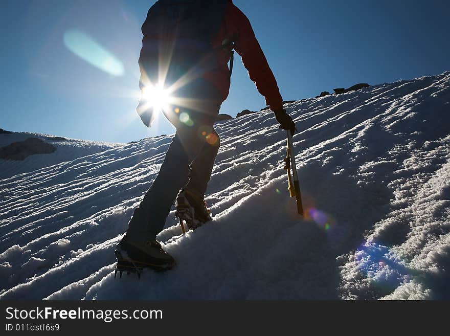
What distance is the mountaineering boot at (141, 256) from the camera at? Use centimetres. 129.0 centimetres
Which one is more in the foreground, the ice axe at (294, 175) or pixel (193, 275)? pixel (193, 275)
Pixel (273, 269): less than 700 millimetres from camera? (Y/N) N
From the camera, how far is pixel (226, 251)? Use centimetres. 146.2 centimetres
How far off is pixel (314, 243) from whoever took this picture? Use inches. 57.3 inches
